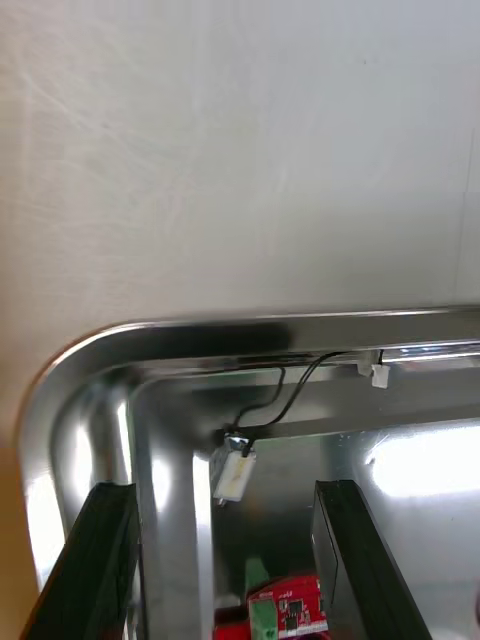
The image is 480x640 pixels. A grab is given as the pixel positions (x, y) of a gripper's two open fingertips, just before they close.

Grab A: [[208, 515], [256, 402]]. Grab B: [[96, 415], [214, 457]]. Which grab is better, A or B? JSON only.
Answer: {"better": "A", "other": "finger_hits_object"}

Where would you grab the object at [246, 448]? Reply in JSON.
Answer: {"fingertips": [[191, 451], [270, 470]]}

